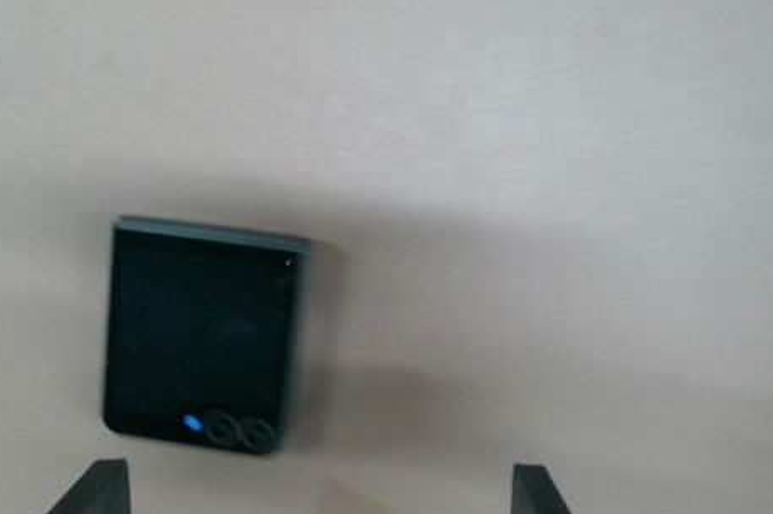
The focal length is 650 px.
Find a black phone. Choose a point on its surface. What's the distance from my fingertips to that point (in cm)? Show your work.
Where the fingertips would meet: pixel (326, 477), depth ≈ 16.4 cm
Black phone: pixel (207, 338), depth ≈ 24.1 cm
Ahead = object depth − fingertip depth = 24.1 − 16.4 = 7.7 cm
Right of the fingertips ≈ -4.9 cm
Down from the fingertips ≈ -2.4 cm
Distance = √(ahead² + right² + down²) = √(7.7² + (-4.9)² + (-2.4)²) = 9.4 cm
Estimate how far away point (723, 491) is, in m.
0.249
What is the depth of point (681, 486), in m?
0.250
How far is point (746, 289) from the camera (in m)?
0.241
